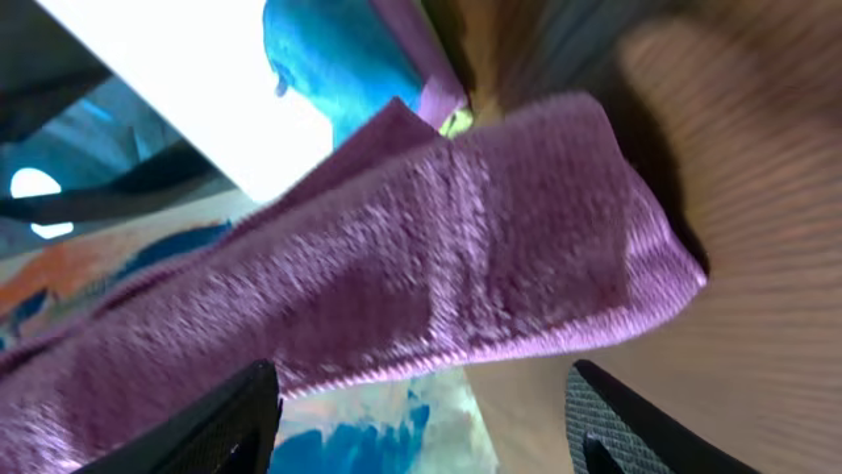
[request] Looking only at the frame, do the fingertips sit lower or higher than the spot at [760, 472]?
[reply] higher
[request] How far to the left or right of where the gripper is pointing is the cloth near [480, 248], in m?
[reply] right 0.019 metres
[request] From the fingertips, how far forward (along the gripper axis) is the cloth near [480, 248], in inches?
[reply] 1.7 inches
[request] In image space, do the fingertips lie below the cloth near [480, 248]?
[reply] yes
